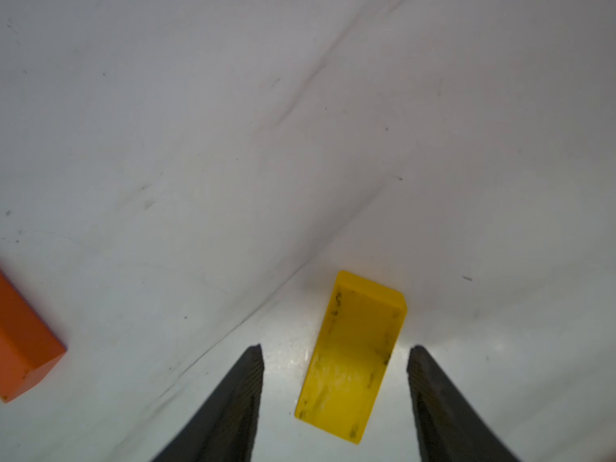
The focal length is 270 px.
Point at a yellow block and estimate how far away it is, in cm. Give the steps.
Location: (362, 323)
Endpoints: (316, 345), (385, 370)
Apparent size = √((385 - 316)² + (370 - 345)²) = 73 px
Actual size ≈ 2.8 cm
Depth = focal length · actual size / apparent size = 270 · 2.8 / 73 = 10.4 cm
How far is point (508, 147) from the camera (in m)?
0.104
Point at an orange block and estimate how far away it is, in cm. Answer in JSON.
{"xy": [27, 352], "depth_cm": 12.5}
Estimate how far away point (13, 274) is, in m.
0.137
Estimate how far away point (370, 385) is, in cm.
10.6
